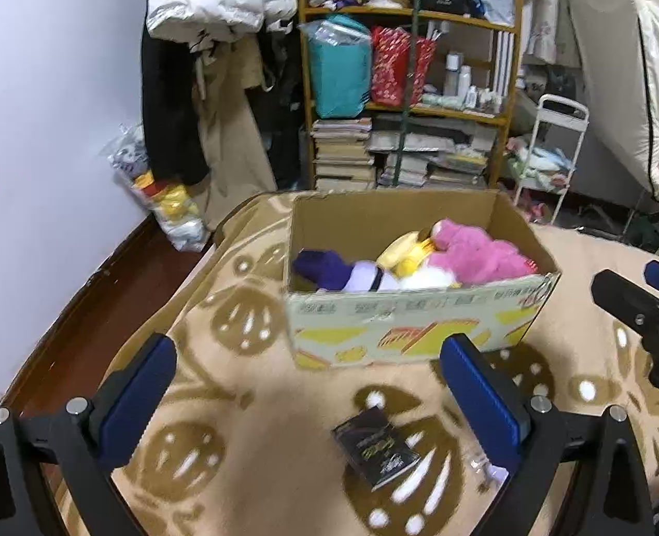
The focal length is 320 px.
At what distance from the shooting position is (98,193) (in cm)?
81.4

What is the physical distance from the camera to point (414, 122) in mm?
980

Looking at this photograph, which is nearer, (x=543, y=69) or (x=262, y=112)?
(x=543, y=69)

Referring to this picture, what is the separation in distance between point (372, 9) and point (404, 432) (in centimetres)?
100.4

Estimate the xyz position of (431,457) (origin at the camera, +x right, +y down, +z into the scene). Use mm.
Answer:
(91, 166, 234)

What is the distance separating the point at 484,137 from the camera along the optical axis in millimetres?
976

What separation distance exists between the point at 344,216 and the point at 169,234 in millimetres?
926

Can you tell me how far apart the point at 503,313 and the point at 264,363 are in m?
0.238

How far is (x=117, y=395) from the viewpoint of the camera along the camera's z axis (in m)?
0.066

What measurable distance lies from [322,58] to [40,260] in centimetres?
102.3

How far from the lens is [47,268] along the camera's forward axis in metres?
0.675

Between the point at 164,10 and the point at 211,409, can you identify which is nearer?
the point at 211,409

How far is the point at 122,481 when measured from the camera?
0.679ft

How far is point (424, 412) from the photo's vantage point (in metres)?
0.263

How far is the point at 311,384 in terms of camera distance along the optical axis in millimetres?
290

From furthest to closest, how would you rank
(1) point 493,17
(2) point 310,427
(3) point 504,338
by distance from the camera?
(1) point 493,17 > (3) point 504,338 > (2) point 310,427

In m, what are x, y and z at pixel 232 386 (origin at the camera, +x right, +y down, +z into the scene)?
(-0.096, 0.121, 0.299)

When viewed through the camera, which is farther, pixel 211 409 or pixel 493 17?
pixel 493 17

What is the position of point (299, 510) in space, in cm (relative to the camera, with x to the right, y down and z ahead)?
(-2.0, 19.8, 20.5)

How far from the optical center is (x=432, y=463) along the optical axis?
231mm

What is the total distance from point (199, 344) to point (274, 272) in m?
0.135

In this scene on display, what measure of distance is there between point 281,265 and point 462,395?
0.348 meters

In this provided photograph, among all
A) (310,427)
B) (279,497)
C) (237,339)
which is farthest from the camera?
(237,339)
